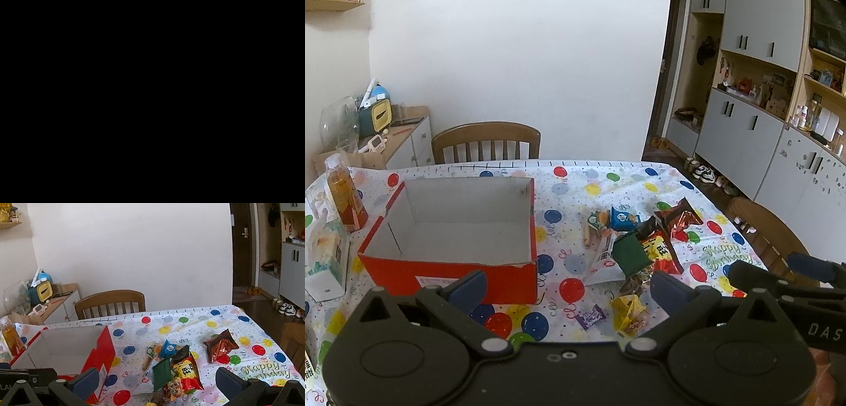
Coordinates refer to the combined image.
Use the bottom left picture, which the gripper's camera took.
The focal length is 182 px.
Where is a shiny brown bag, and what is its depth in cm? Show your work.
Location: (221, 348)
Edge pixels: (207, 353), (233, 338)
Apparent size = √((233 - 207)² + (353 - 338)²) = 30 px
True size ≈ 8.2 cm
Depth = focal length × true size / apparent size = 182 × 8.2 / 30 = 49.7 cm
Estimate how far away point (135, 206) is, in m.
1.080
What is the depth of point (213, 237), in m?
1.204
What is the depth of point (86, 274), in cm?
130.9
